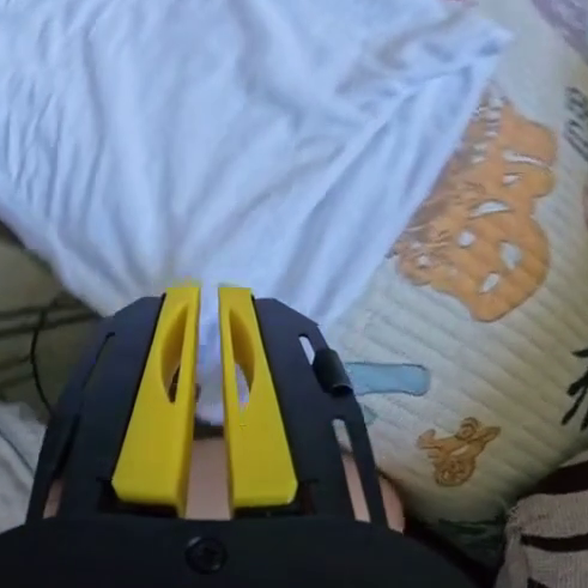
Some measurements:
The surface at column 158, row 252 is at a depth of 191 millimetres.
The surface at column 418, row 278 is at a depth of 191 millimetres.
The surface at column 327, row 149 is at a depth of 190 millimetres.
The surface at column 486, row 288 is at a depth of 192 millimetres.
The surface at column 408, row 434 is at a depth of 194 millimetres.
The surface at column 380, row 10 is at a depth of 186 millimetres.
